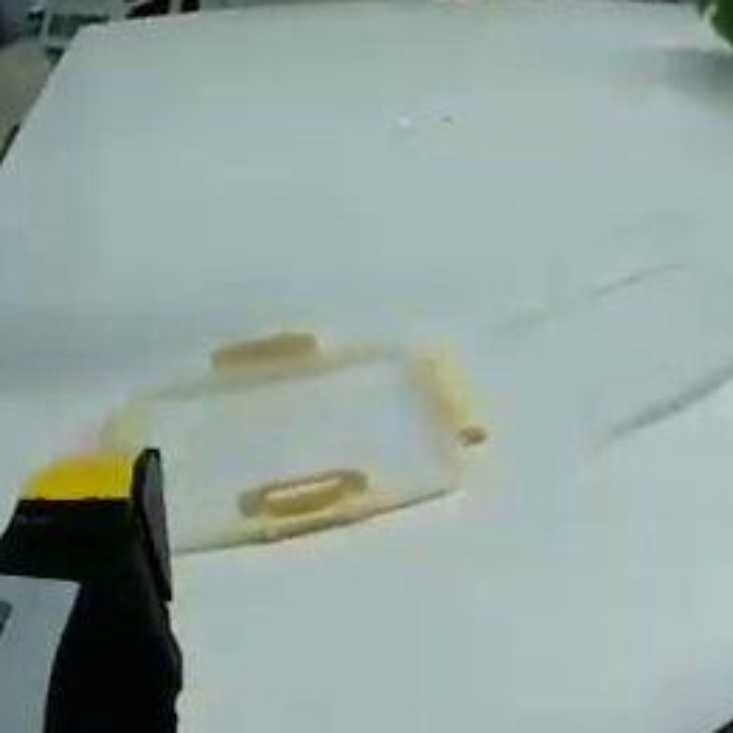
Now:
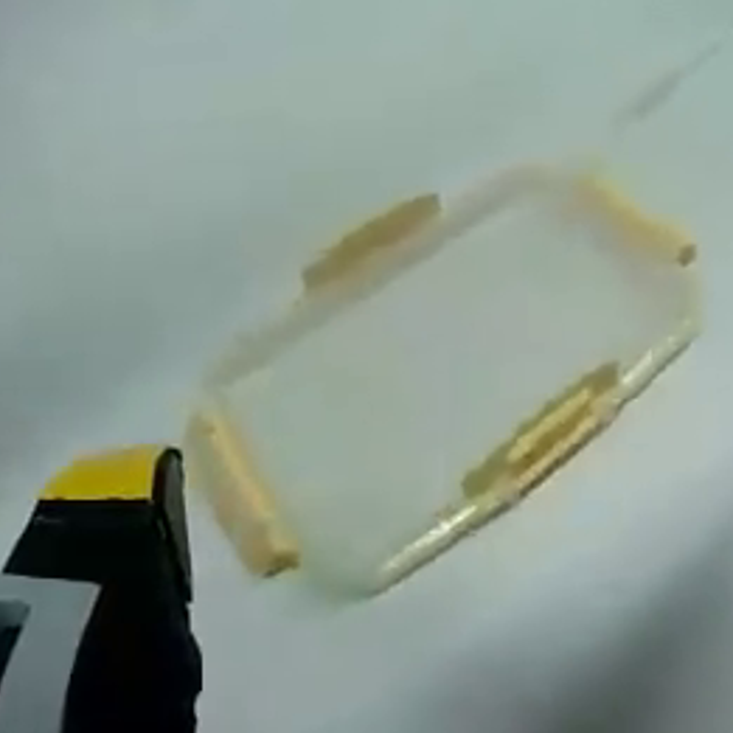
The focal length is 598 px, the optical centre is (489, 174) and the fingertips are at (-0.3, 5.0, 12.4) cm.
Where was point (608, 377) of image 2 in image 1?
[357, 482]
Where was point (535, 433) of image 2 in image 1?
[289, 492]
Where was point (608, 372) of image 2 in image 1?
[357, 477]
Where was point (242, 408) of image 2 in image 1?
[145, 424]
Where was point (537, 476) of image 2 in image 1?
[293, 529]
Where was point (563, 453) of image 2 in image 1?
[315, 522]
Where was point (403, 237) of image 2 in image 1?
[286, 358]
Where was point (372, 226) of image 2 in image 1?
[261, 341]
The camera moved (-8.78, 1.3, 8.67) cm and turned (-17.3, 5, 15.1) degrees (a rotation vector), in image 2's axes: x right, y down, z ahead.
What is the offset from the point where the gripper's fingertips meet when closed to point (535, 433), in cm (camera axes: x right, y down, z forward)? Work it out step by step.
Same point in image 1: (289, 492)
Lens distortion: too large to triangulate
Depth by eye ≈ 15.6 cm
Right of the camera ≈ 1.3 cm
Down from the camera ≈ 7.3 cm
Offset = (right, down, depth) - fingertips = (1.3, 7.3, 15.6) - (-0.3, 5.0, 12.4) = (1.6, 2.3, 3.2) cm
Between the fingers? no
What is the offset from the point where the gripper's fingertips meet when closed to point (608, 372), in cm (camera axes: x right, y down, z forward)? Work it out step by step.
Same point in image 1: (357, 477)
Lens distortion: large, but it mostly cancels out here
Corrected for the turn = (357, 477) rotated by (17.3, -5, -15.1) degrees = (373, 307)
Disparity in x = 373 - 608 = -235 px
Pixels from centre = 373 - 489 = -116 px
Depth = (focal length × move right - pixels from centre × move ahead) / disparity = (598 × (-8.78) - (-116) × 8.67) / (-235) = (-5250.44 - (-1005.72)) / (-235) = -4244.72 / (-235) = 18.1 cm
Right of the camera ≈ 3.7 cm
Down from the camera ≈ 6.3 cm
Offset = (right, down, depth) - fingertips = (3.7, 6.3, 18.1) - (-0.3, 5.0, 12.4) = (4.0, 1.3, 5.7) cm
Between the fingers? no
